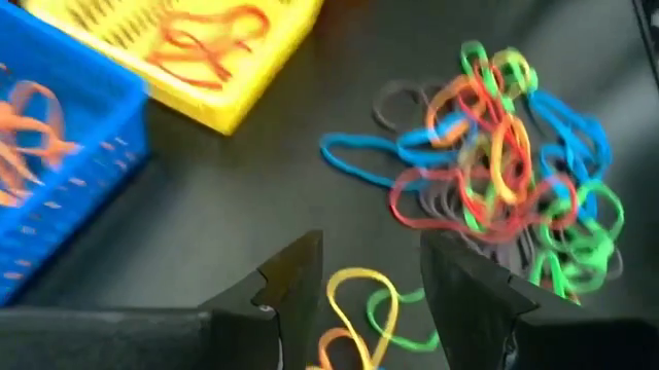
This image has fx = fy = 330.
Tell me whether the yellow basket at x=110, y=24 sits left of the fingers. Write 1 for yes and 0 for no.
1

From the jaws, how far left or right is the blue basket at x=97, y=88?
Left: 13.7 centimeters.

Gripper-frame vertical error to the blue basket at x=97, y=88?
Up: 4.5 centimeters.

